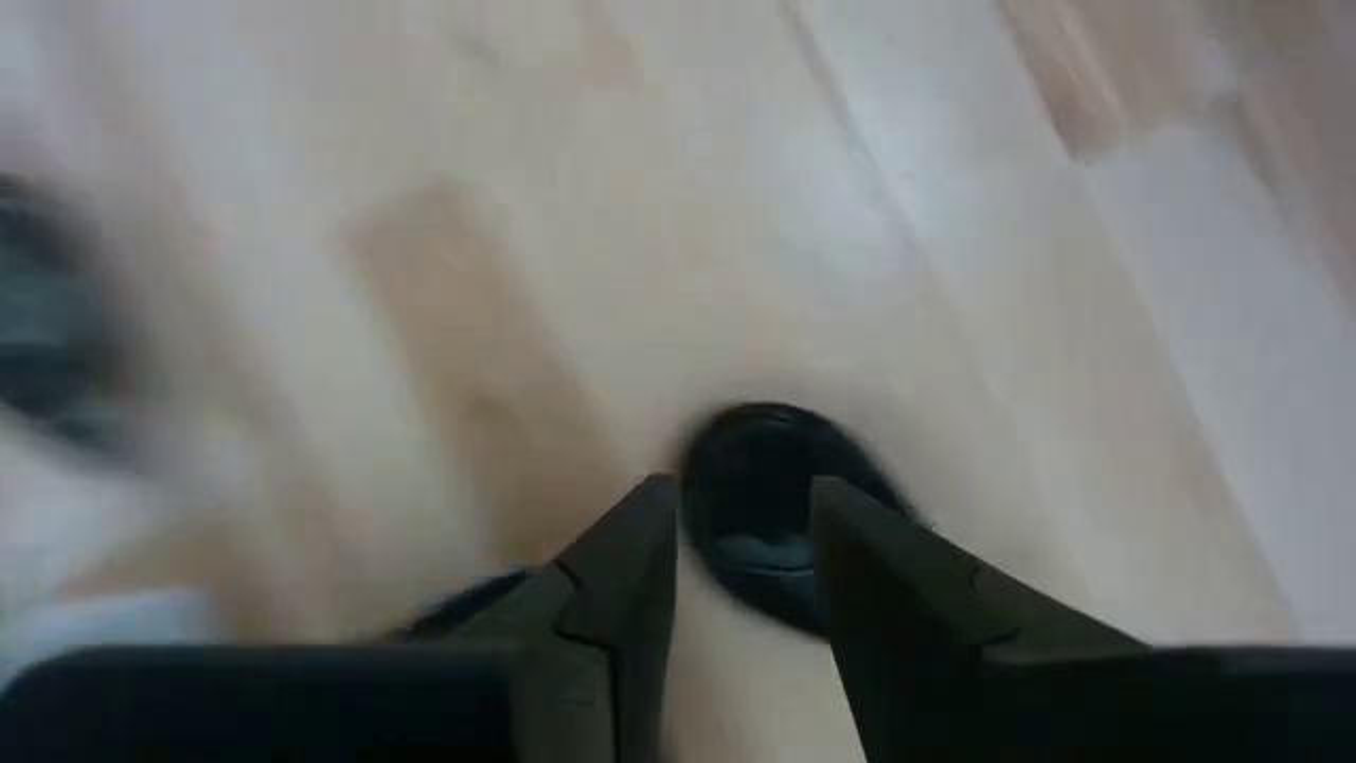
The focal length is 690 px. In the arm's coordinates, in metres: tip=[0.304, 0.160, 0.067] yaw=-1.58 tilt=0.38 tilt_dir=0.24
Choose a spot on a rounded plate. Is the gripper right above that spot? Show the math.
Rounded plate: pixel (768, 505)
Spot straight below the gripper: (745, 456)
Offset right in the image ≈ 0.005 m
Offset up in the image ≈ -0.013 m
Image right, in the arm's axes = (cos(yaw), sin(yaw)) = (cos(-1.58), sin(-1.58)) = (-0.009, -1.000)
Image up, in the arm's axes = (-sin(yaw), cos(yaw)) = (1.000, -0.009)
Move = offset right × image right + offset up × image up = 0.005 × (-0.009, -1.000) + (-0.013) × (1.000, -0.009) = (-0.013, -0.005) m
Target = tip + move = (0.304, 0.160) + (-0.013, -0.005) = (0.291, 0.155) m
Length of the move = √((-0.013)² + (-0.005)²) = 0.014 m
Lined up (within 0.02 m)? 0.014 < 0.02, so yes
